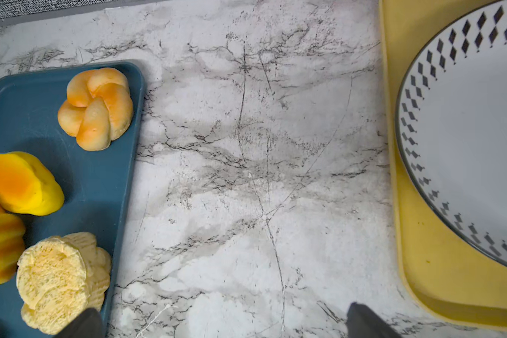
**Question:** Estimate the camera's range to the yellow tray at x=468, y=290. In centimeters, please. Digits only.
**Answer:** 19.4

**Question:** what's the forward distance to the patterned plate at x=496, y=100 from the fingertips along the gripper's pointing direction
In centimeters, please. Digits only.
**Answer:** 15.9

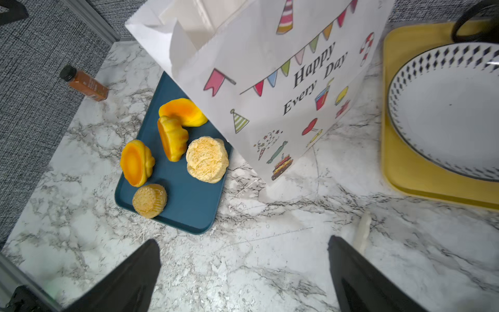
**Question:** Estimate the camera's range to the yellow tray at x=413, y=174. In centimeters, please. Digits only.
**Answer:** 27.1

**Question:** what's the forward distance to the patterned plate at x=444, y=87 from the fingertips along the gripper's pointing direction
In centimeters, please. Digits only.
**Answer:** 24.6

